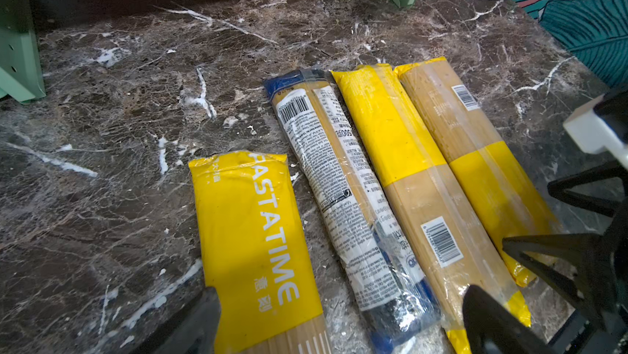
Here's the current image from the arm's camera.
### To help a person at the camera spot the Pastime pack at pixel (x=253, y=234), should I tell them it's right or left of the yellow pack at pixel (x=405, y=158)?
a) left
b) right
a

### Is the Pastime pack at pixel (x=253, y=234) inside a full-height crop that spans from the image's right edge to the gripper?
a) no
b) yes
a

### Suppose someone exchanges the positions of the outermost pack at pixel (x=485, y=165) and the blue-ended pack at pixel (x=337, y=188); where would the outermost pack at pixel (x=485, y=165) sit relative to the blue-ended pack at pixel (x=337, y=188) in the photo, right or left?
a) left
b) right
a

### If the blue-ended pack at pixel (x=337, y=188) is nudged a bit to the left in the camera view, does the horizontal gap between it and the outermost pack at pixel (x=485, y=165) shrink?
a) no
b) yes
a

